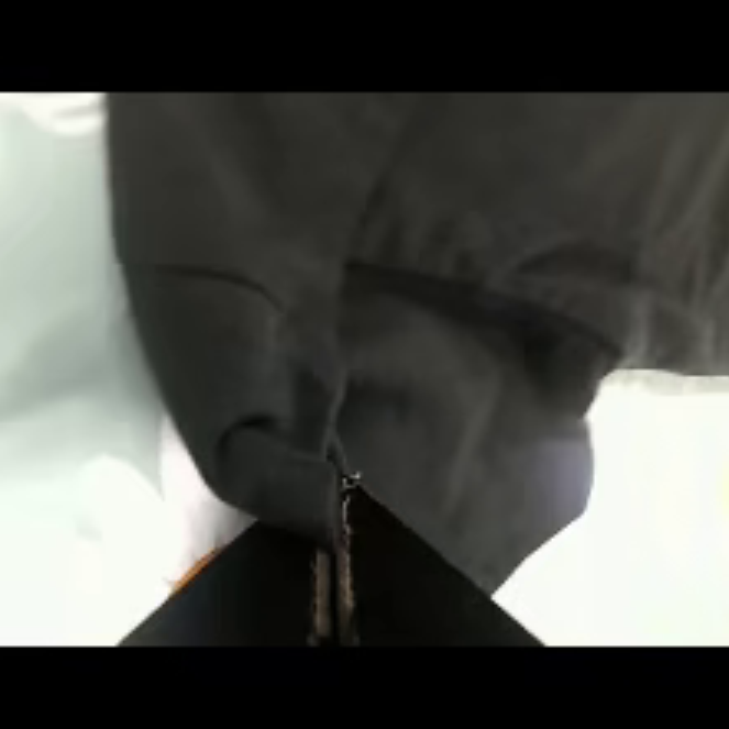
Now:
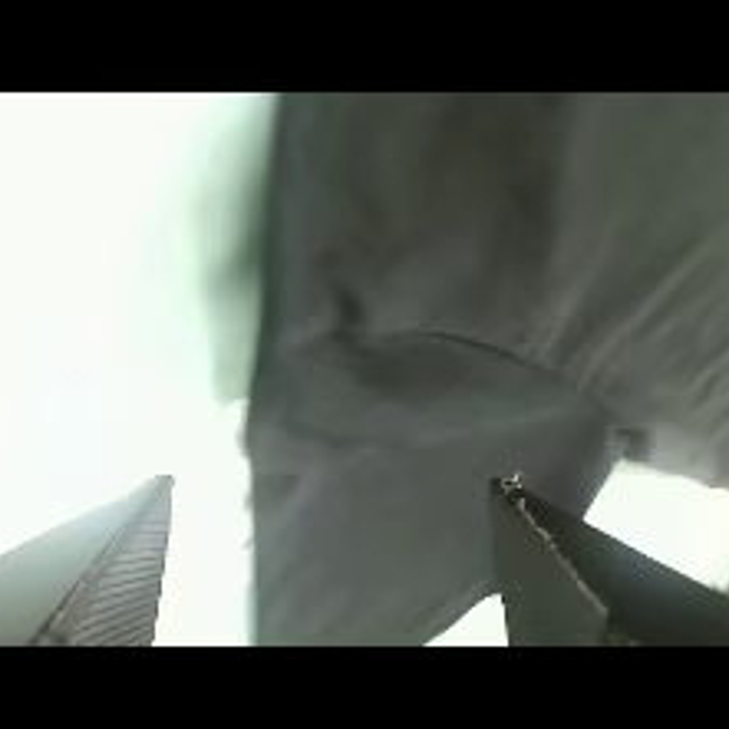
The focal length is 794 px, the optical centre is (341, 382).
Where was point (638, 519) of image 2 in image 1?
[687, 515]
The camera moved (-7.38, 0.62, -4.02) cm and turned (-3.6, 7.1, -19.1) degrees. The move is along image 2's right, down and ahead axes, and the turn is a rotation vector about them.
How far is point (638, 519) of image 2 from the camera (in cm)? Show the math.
Same point in image 1: (687, 515)
Lens distortion: small
Without the rotation = (687, 515) rotated by (3.6, -7.1, 19.1) degrees = (523, 545)
Disparity in x = 523 - 638 = -115 px
Pixels from centre = 523 - 341 = 182 px
Depth = (focal length * move right - pixels from centre * move ahead) / disparity = (794 * (-7.38) - 182 * (-4.02)) / (-115) = (-5859.72 - (-731.64)) / (-115) = -5128.08 / (-115) = 44.6 cm
